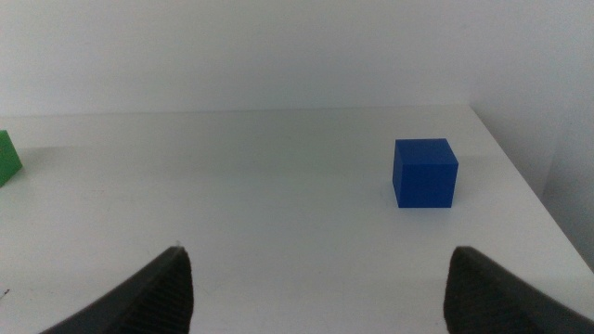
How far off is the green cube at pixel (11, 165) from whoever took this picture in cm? 50.3
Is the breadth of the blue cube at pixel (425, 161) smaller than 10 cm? yes
